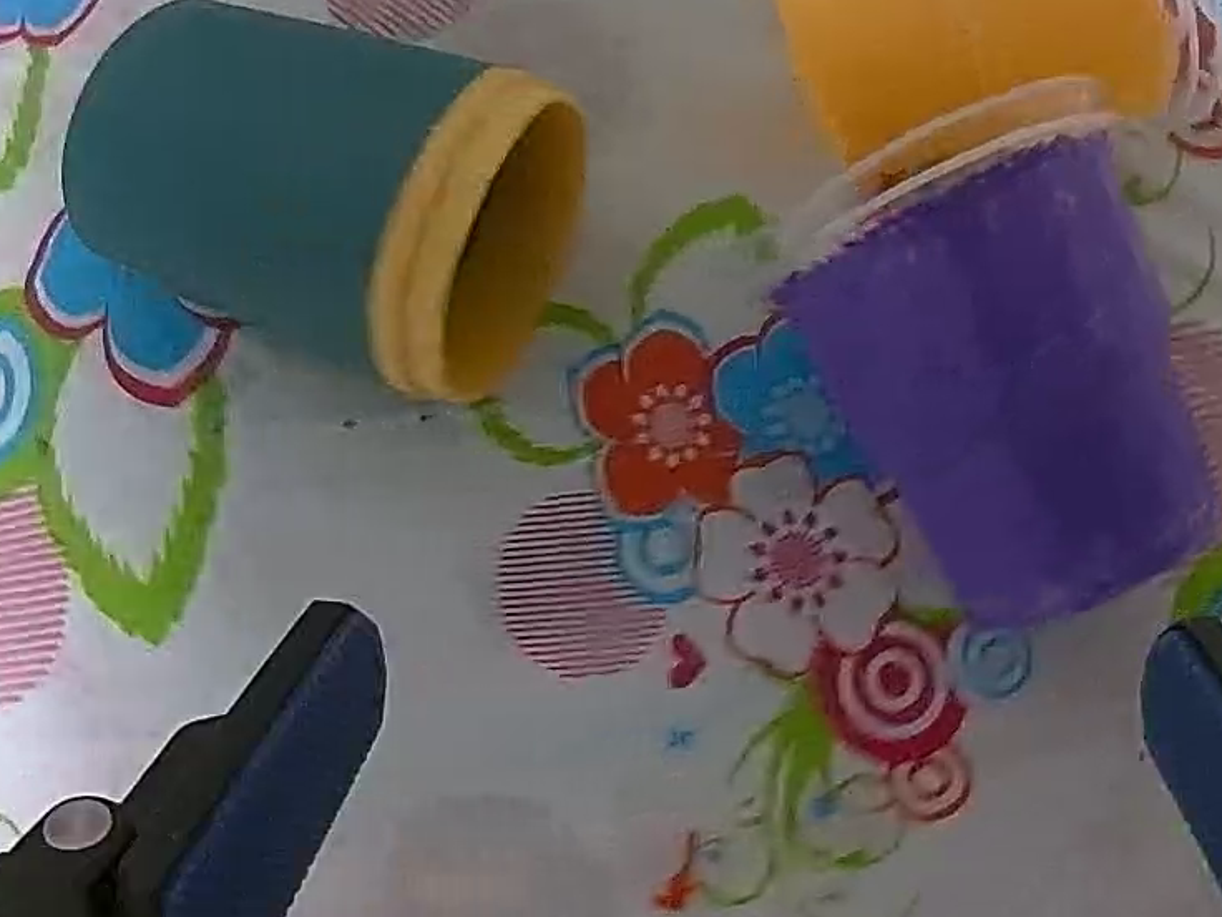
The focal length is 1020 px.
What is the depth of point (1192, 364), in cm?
22.0
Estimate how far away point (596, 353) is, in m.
0.220
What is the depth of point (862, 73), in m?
0.194
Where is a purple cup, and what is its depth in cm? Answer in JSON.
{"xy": [972, 293], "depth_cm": 15.6}
